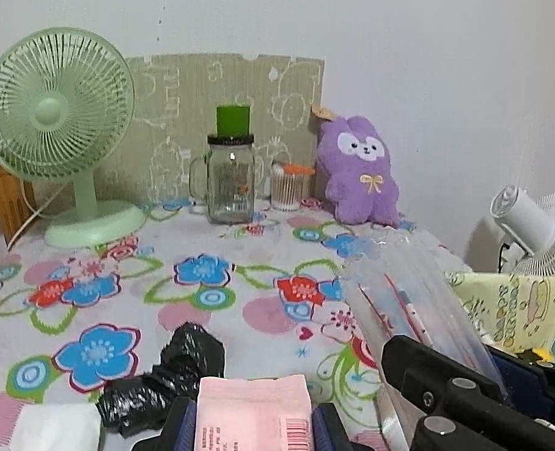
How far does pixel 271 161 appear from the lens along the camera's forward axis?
72.4cm

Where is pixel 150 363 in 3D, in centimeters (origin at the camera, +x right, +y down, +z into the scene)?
(-10.8, 11.4, 29.0)

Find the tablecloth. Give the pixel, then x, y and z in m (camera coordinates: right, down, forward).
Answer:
(187, 277), at (-0.106, 0.059, 0.433)

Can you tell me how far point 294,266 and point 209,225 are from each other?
183 millimetres

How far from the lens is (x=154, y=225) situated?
58.7 centimetres

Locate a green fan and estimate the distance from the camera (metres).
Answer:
(65,130), 0.412 metres

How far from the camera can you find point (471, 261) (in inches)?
36.32

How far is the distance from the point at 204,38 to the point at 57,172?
35.3 centimetres

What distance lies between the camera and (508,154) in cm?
82.9

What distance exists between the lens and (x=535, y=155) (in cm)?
84.7

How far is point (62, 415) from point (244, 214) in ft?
1.420

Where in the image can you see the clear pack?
(413, 301)

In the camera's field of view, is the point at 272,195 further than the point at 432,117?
No

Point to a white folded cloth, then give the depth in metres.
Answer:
[52,448], 0.171 metres

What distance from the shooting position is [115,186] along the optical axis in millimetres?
669

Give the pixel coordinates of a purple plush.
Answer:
[361,173]

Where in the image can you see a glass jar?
[231,179]

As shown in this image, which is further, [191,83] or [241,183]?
[191,83]

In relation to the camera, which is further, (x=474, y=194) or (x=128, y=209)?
(x=474, y=194)

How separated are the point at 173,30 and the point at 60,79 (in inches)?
11.03

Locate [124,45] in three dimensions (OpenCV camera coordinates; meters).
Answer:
(-0.259, -0.339, 0.584)

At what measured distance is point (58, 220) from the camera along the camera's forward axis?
551 mm

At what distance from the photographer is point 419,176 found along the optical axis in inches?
31.52
